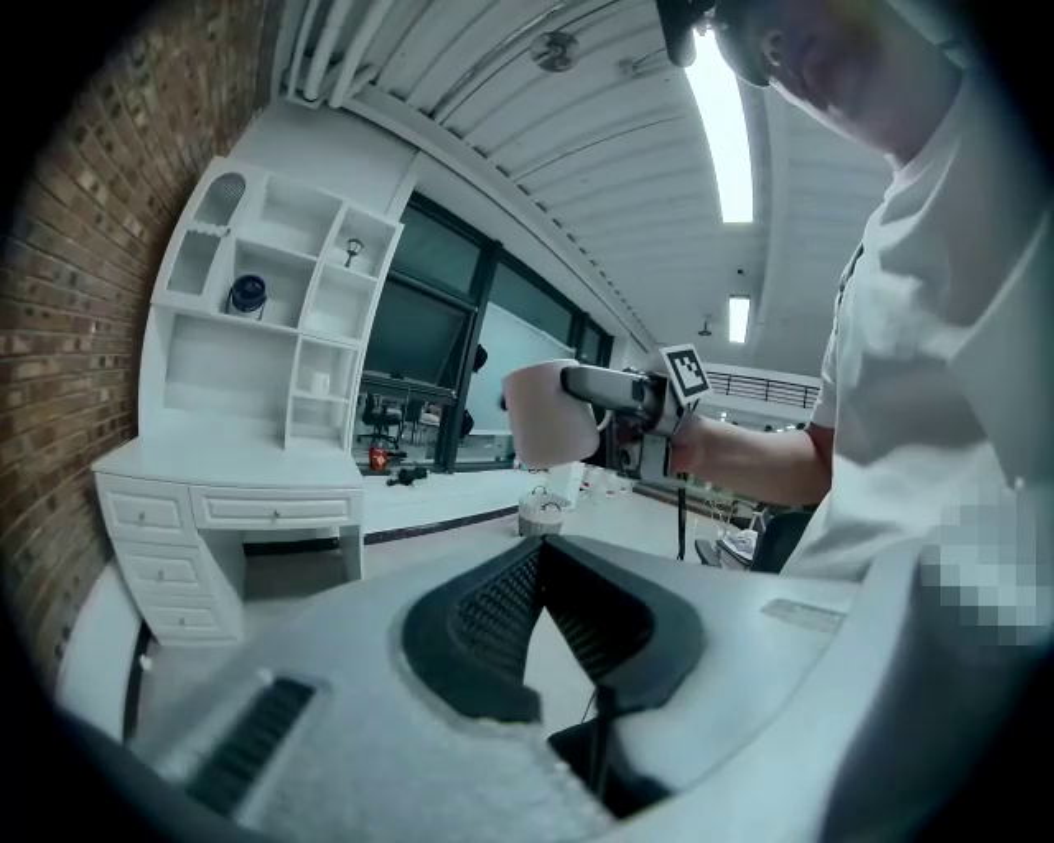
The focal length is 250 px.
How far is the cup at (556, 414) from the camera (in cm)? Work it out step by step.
True size ≈ 9.6 cm
Opposite edges: (544, 363), (569, 464)
Size in pixels = √((569 - 544)² + (464 - 363)²) = 104 px
Distance from the camera = focal length · true size / size in pixels = 250 · 9.6 / 104 = 23.1 cm
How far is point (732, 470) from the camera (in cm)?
24.1
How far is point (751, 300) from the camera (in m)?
1.785
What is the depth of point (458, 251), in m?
1.957
